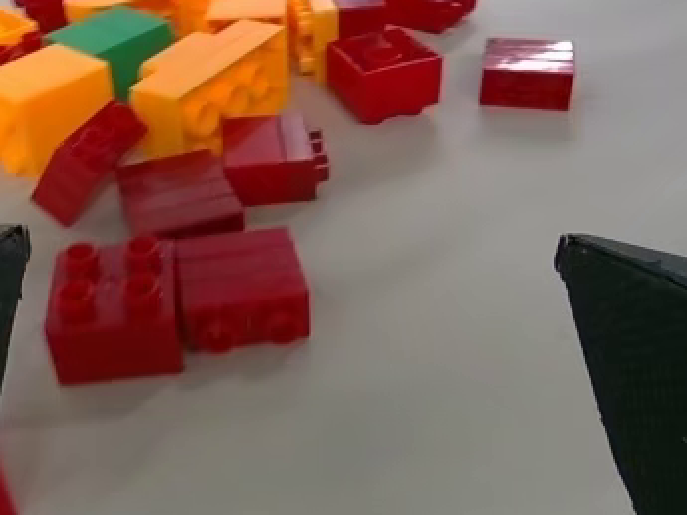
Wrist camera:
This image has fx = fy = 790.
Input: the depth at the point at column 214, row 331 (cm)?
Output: Its depth is about 19.2 cm.
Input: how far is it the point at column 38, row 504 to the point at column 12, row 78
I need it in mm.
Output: About 150 mm.
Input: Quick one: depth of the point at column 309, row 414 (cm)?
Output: 18.9 cm.
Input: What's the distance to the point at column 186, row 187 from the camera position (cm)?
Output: 22.8 cm from the camera.
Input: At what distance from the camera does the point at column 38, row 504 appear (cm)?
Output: Close to 16.6 cm.
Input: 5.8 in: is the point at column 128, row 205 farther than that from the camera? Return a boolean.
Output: true
